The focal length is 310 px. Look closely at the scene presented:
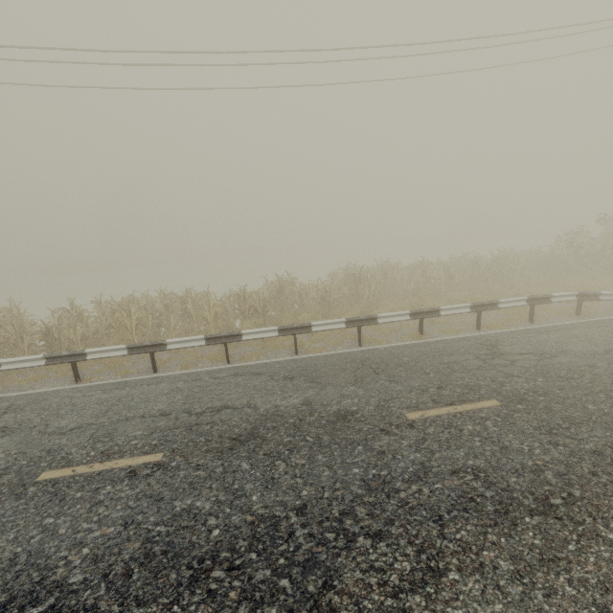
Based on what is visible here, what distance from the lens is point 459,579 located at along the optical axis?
9.55ft

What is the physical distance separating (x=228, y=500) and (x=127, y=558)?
3.75ft

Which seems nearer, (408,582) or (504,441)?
(408,582)

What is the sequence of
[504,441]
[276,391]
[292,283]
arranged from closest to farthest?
[504,441], [276,391], [292,283]

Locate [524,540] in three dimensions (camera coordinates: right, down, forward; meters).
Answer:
(2.28, 2.45, 3.21)

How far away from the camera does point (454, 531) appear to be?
336 centimetres

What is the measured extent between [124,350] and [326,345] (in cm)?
575

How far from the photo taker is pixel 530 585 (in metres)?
2.83

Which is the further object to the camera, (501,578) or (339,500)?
(339,500)

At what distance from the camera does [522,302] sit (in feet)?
32.6

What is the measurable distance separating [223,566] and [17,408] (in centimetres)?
673

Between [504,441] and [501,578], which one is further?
[504,441]

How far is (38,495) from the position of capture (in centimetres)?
425

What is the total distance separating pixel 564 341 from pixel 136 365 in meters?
12.2

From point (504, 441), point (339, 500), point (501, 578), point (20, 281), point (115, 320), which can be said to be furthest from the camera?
point (20, 281)

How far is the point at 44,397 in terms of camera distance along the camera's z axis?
7.38 metres

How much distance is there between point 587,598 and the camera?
8.89 ft

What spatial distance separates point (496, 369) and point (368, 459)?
4198 millimetres

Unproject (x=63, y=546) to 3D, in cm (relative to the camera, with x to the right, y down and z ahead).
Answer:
(-277, 274, 350)

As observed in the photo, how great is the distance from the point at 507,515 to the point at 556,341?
21.7ft

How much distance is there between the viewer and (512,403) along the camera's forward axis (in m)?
5.50

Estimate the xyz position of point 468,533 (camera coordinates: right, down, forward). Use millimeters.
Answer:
(1762, 2458, 3326)
